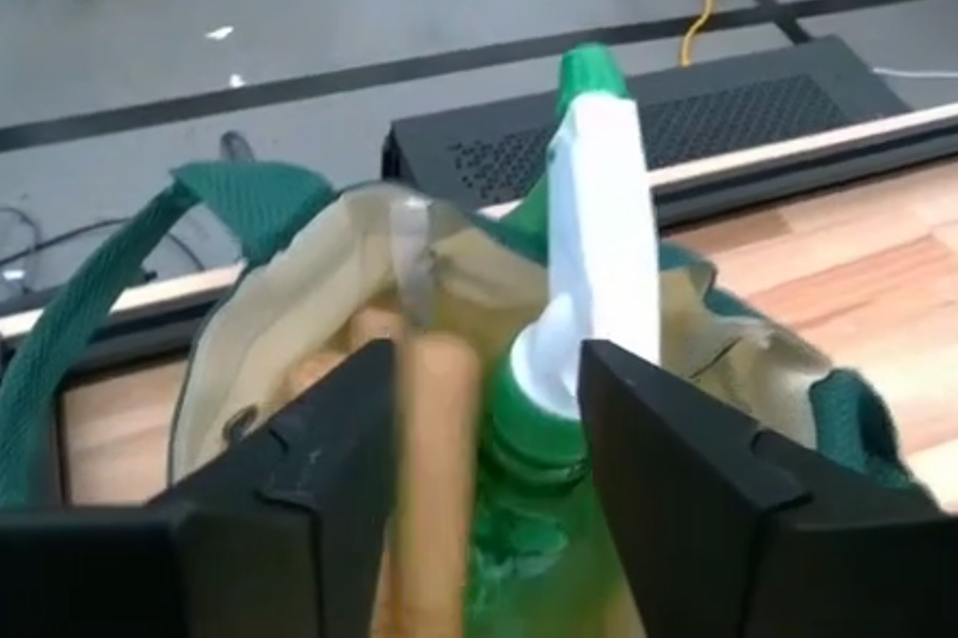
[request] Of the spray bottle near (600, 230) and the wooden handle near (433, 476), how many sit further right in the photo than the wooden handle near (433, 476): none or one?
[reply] one
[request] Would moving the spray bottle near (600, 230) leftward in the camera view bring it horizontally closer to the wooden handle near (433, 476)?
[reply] yes
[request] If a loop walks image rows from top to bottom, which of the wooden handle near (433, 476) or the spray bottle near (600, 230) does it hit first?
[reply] the spray bottle
